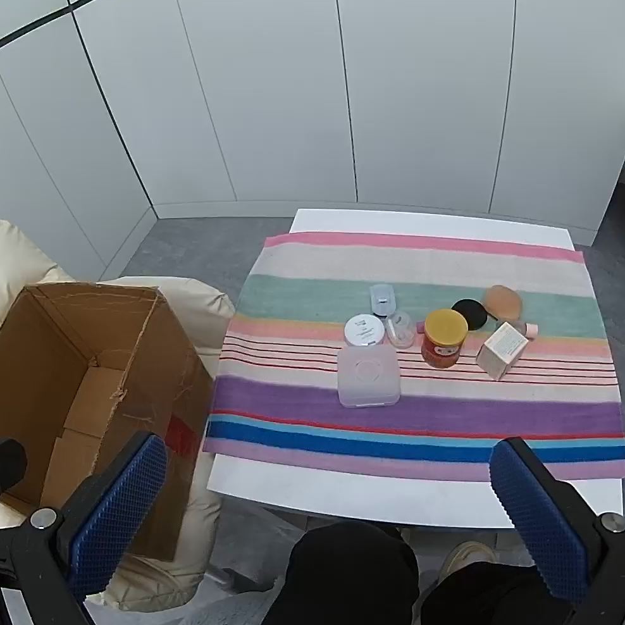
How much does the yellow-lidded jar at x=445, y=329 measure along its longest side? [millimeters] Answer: 79 mm end to end.
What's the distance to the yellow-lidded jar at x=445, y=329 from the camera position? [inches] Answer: 18.7 in, roughly.
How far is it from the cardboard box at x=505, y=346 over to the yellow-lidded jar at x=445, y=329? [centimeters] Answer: 8.4 cm
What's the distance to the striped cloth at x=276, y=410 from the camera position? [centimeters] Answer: I'd say 50.2 cm.
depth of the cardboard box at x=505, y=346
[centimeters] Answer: Close to 46.4 cm.
